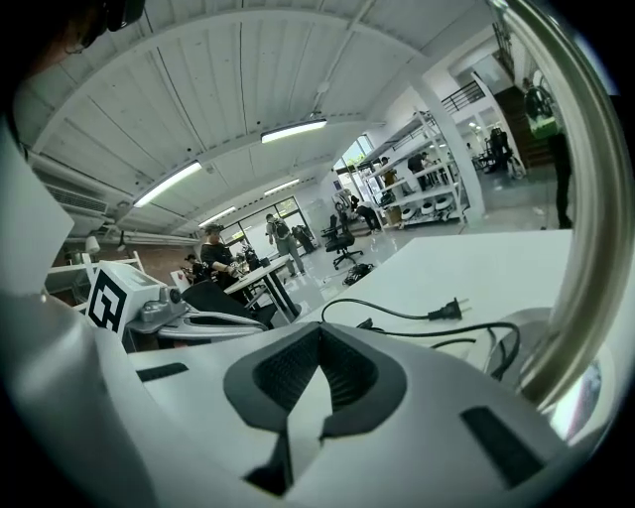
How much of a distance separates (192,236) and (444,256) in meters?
5.90

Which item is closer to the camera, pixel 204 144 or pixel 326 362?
pixel 326 362

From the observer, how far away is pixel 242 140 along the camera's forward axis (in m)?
1.99

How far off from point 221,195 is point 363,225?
12.980ft

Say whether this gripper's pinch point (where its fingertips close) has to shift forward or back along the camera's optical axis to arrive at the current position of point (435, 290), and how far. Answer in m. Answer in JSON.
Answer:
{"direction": "forward", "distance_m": 0.108}

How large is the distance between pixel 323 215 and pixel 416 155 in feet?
9.37

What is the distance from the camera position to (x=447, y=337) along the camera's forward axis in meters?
0.13

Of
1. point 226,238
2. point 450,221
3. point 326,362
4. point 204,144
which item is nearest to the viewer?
point 326,362

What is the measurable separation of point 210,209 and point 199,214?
13.44 inches

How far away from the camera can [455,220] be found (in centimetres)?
196.0

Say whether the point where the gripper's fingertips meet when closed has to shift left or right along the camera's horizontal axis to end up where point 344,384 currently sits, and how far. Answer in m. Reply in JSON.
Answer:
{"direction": "right", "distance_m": 0.022}

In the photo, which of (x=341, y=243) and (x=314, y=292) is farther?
(x=341, y=243)

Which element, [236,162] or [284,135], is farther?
[236,162]

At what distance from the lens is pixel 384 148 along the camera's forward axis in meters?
2.61

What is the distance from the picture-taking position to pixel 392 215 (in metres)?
3.06

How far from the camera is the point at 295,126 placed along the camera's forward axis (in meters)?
1.91

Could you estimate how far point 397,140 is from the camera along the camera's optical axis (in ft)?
7.69

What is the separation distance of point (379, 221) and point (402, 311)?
3574 mm

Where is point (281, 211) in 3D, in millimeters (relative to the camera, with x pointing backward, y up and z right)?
(-4387, 1208, -1144)

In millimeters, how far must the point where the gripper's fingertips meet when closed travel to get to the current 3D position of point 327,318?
214

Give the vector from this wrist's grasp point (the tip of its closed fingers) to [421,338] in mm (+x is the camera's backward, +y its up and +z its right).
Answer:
(-46, -58, 137)

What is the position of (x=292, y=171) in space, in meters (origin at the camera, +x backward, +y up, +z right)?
(-3.839, 2.240, -0.744)

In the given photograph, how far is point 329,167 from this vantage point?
428.9 cm

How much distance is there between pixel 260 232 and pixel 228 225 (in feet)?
3.47

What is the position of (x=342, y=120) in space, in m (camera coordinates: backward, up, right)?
(-2.470, 2.688, 0.488)

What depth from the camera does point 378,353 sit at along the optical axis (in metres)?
0.06

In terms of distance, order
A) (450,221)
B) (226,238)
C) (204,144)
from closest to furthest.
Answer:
(204,144), (450,221), (226,238)
